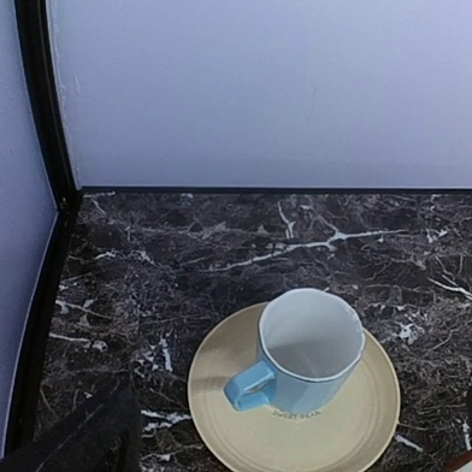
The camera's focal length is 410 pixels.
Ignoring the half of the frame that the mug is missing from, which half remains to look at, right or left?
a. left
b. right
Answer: b
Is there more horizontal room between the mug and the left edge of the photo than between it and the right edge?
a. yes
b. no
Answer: a
